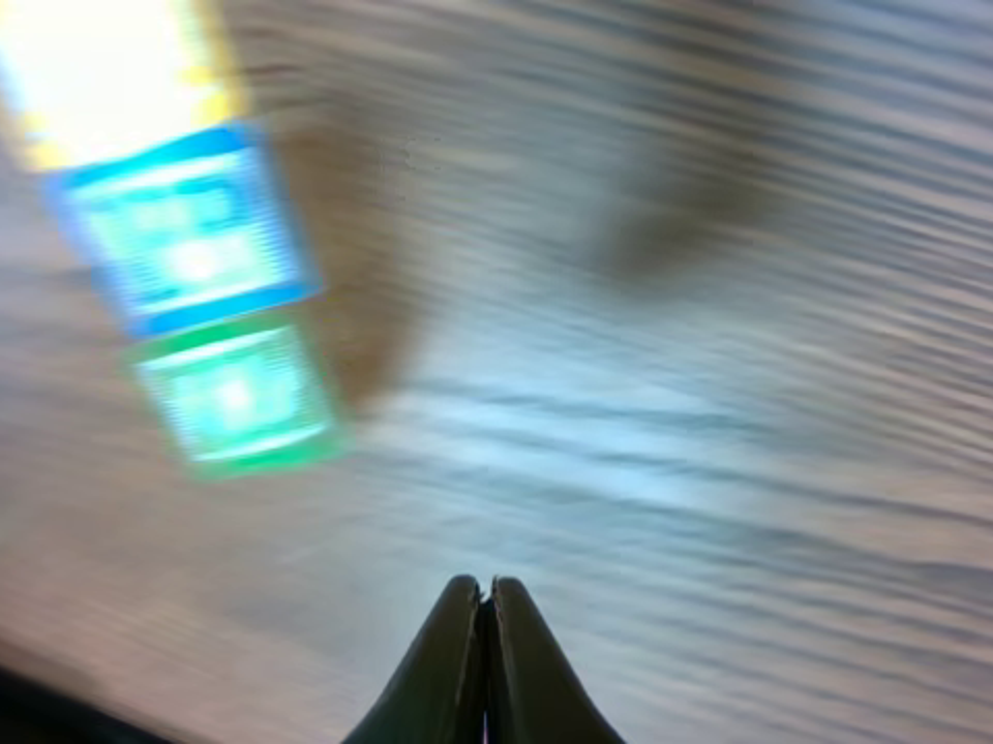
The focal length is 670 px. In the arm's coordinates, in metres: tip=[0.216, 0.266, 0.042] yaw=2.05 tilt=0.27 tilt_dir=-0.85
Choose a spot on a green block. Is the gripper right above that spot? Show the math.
Green block: pixel (232, 381)
Where the gripper would land: (545, 427)
Gap right in the picture ≈ -0.052 m
Gap up in the picture ≈ 0.018 m
Picture right, in the arm's axes = (cos(yaw), sin(yaw)) = (cos(2.05), sin(2.05)) = (-0.461, 0.887)
Picture up, in the arm's axes = (-sin(yaw), cos(yaw)) = (-0.887, -0.461)
Move = gap right × picture right + gap up × picture up = -0.052 × (-0.461, 0.887) + 0.018 × (-0.887, -0.461) = (0.008, -0.054) m
New position = tip + move = (0.216, 0.266) + (0.008, -0.054) = (0.224, 0.212) m
Distance to move = √(0.008² + (-0.054)²) = 0.055 m
Lined up (within 0.02 m)? 0.055 ≥ 0.02, so no
